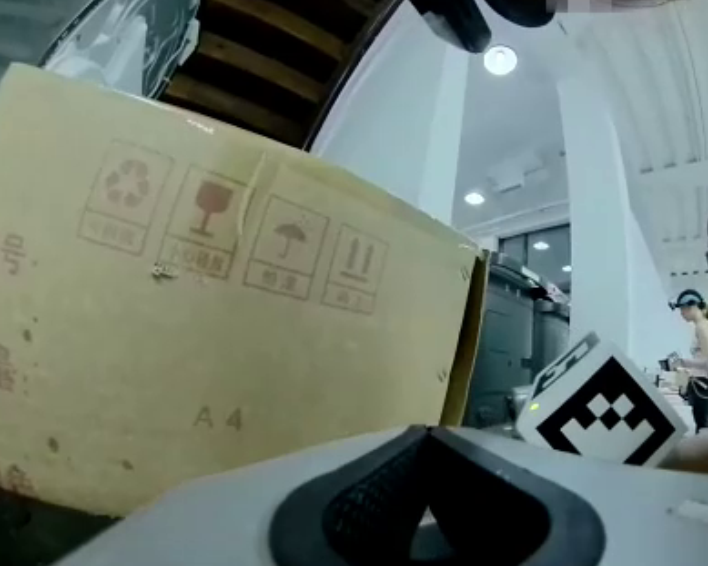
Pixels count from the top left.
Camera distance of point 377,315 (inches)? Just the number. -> 9.6
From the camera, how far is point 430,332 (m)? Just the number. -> 0.276
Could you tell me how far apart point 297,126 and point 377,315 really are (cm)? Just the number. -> 176.2
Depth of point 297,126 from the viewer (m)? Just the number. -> 1.635
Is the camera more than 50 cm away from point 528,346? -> Yes.
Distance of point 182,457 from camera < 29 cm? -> Yes.
